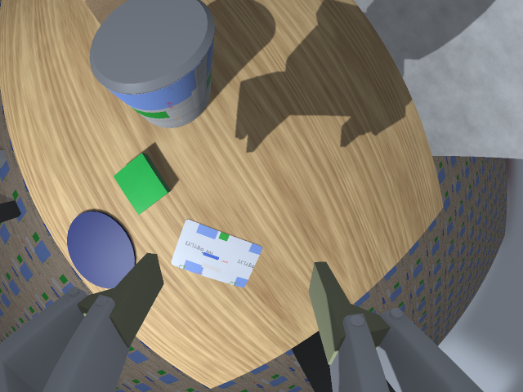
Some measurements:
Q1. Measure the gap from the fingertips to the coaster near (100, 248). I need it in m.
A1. approximately 0.183 metres

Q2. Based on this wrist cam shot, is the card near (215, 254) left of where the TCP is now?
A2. yes

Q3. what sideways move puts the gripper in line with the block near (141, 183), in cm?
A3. left 9.4 centimetres

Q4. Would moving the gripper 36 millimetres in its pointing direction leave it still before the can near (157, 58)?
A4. no

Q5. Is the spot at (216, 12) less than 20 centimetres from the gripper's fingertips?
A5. no

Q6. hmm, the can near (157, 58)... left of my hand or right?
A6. left

